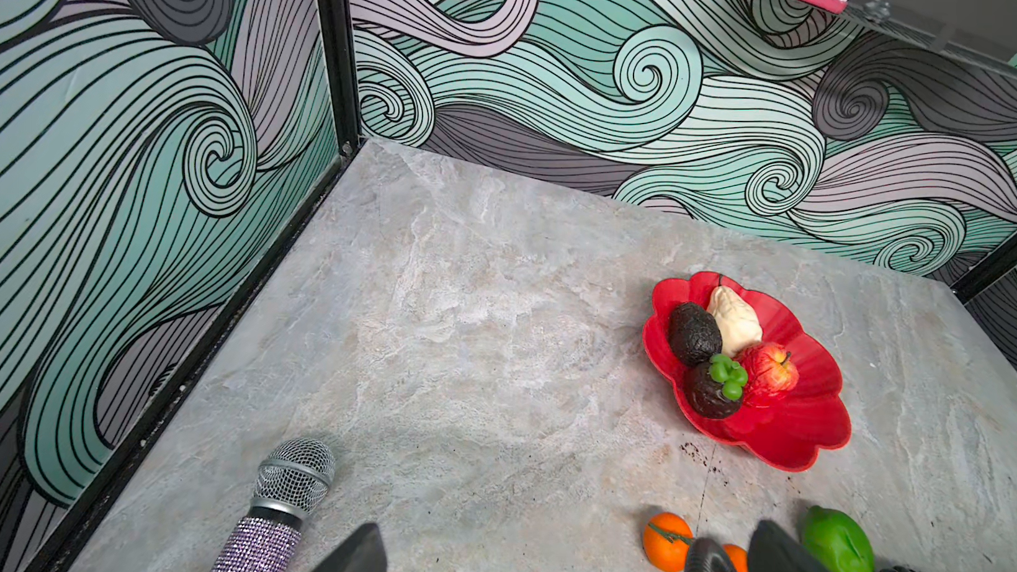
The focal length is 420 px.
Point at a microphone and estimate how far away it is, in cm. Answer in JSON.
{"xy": [296, 476], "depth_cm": 29.7}
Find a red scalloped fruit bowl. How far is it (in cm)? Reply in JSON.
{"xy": [784, 432], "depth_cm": 47.3}
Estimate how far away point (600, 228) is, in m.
0.658
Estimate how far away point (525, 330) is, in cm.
49.2
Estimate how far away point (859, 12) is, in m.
0.434
